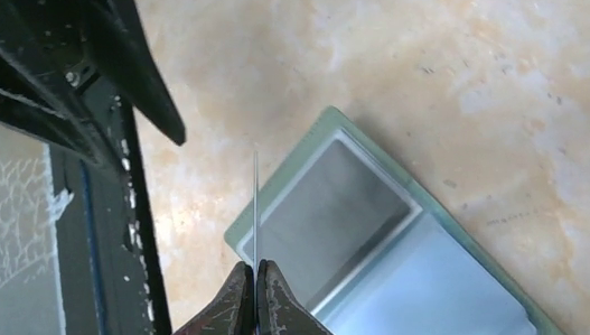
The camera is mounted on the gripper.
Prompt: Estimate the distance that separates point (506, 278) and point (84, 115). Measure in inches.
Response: approximately 7.7 in

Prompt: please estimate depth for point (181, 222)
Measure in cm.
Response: approximately 35.0 cm

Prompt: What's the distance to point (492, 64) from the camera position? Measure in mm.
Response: approximately 237 mm

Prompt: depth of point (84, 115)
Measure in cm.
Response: approximately 20.5 cm

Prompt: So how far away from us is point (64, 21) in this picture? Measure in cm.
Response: approximately 23.1 cm

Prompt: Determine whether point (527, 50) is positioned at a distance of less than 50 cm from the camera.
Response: yes

